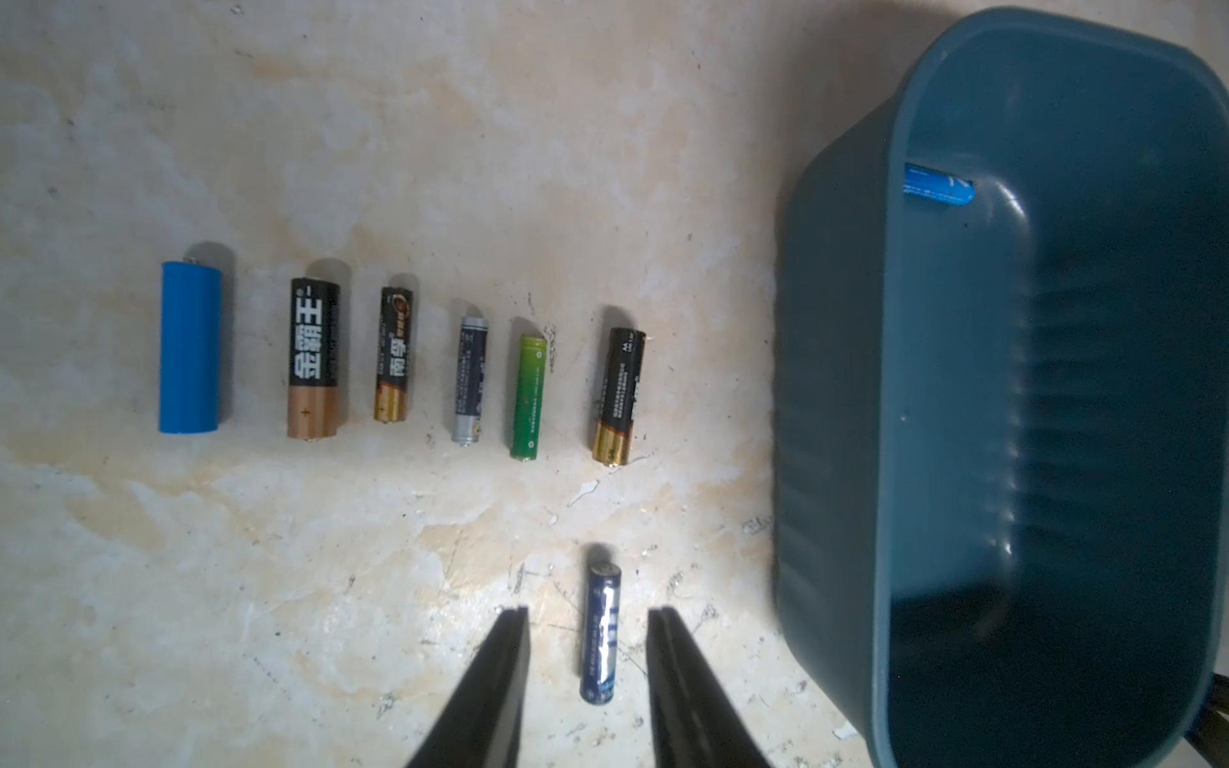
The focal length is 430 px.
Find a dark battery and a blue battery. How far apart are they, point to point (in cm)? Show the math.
Dark battery: pixel (394, 297), depth ≈ 14.4 cm
Blue battery: pixel (189, 281), depth ≈ 12.9 cm
Offset in the image plane ≈ 5.5 cm
Depth offset = 14.4 - 12.9 = 1.5 cm
Distance = √(offset in the image plane² + depth offset²) = √(5.5² + 1.5²) = 5.7 cm
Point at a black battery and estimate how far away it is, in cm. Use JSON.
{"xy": [603, 571], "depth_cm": 16.7}
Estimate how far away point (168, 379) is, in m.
0.13
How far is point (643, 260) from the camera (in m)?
0.17
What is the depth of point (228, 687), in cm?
14.7
